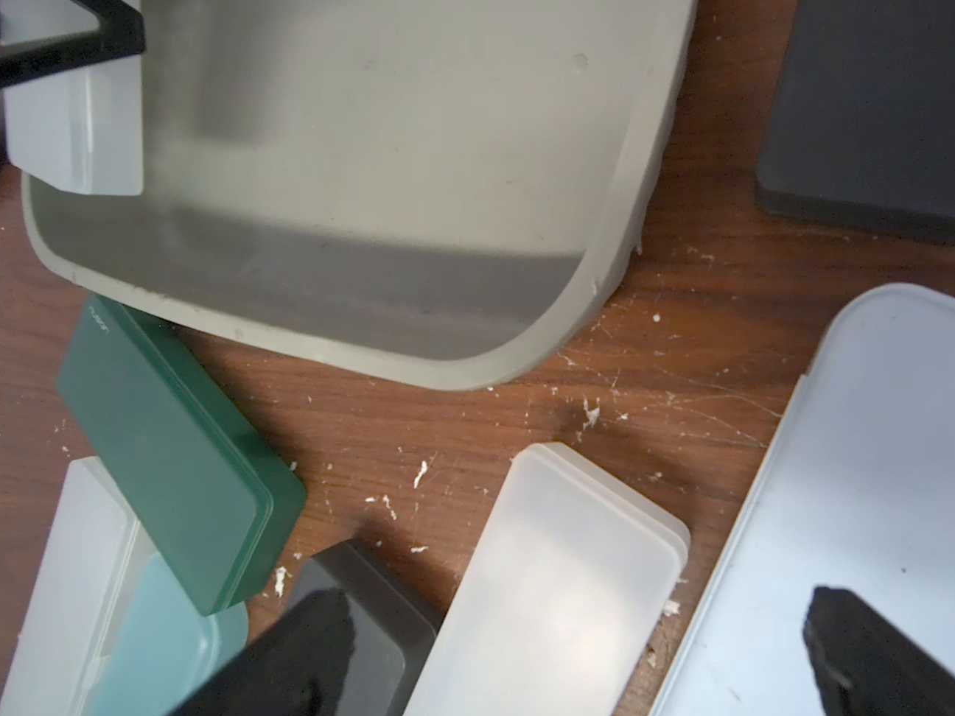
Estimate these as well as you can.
1. State the lateral offset of the dark green case at pixel (173,460) with respect to the gripper tips.
left 0.202 m
2. Ignoring left-right and up-down, how far ahead of the fingers along the tool axis is the dark green case at pixel (173,460)?
~0.143 m
